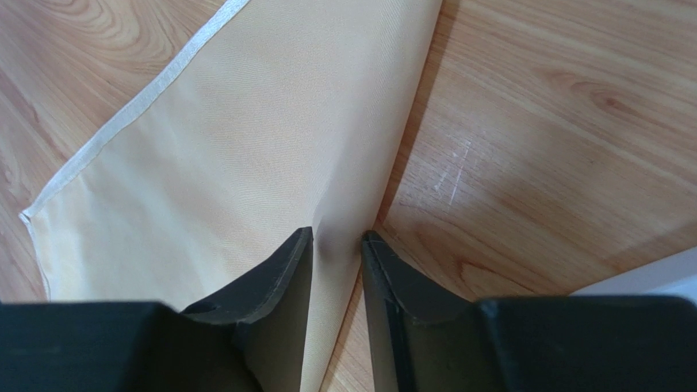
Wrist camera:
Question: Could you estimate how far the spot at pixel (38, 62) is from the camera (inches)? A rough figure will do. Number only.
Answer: 12

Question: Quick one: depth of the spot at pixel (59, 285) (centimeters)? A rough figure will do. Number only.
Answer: 33

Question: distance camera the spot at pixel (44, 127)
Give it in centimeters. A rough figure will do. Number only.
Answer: 31

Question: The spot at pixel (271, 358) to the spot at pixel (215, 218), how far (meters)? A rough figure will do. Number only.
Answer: 0.15

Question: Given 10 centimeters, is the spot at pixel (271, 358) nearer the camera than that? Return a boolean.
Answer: true

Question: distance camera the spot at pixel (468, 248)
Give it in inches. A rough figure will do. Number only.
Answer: 5

